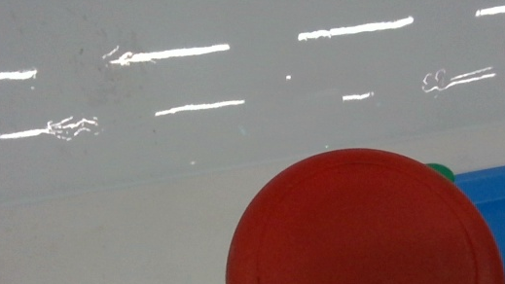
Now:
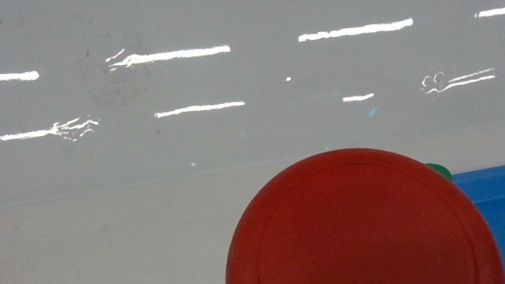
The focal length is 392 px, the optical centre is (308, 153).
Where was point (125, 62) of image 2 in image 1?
[120, 60]
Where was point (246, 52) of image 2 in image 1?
[245, 50]
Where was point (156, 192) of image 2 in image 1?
[152, 192]
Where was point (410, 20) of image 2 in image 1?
[410, 19]
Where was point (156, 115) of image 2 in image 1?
[152, 113]
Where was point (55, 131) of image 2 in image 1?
[49, 130]
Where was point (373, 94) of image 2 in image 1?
[373, 93]
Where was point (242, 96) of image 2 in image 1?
[241, 95]
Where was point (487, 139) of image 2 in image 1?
[490, 139]
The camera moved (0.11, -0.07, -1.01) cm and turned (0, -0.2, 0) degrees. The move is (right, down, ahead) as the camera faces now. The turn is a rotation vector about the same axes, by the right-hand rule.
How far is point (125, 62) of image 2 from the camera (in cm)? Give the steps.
In image 1: (120, 60)
Lens distortion: small
Corrected for the turn = (120, 60) rotated by (0, 0.2, 0) degrees = (122, 60)
Disparity in x = 122 - 125 = -3 px, too small to triangulate
Depth ≈ 54.1 cm
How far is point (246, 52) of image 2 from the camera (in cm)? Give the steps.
In image 1: (245, 50)
Lens distortion: small
Corrected for the turn = (245, 50) rotated by (0, 0.2, 0) degrees = (246, 50)
Disparity in y = 50 - 52 = -2 px, too small to triangulate
Depth ≈ 55.7 cm
